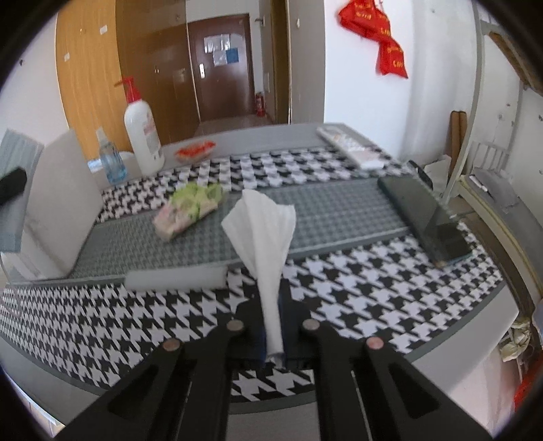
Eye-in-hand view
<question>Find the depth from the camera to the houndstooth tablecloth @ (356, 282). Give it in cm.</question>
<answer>It's 16.8 centimeters away.</answer>
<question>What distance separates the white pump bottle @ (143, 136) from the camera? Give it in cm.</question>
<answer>Depth: 28.0 centimeters.</answer>
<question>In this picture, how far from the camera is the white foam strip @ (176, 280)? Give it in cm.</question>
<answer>Looks like 16.9 centimeters.</answer>
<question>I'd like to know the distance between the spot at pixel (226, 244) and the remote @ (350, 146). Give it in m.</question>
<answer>Looks like 0.276 meters.</answer>
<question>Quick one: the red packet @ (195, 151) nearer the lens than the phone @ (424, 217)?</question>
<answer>no</answer>
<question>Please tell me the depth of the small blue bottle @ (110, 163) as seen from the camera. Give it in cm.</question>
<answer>Roughly 31.5 centimeters.</answer>
